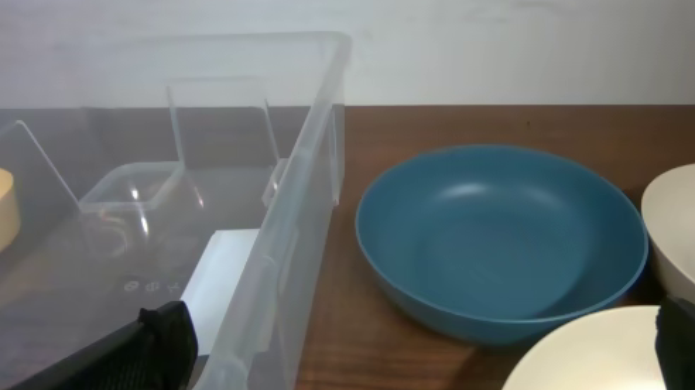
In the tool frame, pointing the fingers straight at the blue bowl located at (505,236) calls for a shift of 73 mm to the right and 143 mm down.
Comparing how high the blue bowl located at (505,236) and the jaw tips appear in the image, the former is higher.
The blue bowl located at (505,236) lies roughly 291 mm from the fingertips.
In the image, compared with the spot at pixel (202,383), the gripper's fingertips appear higher.
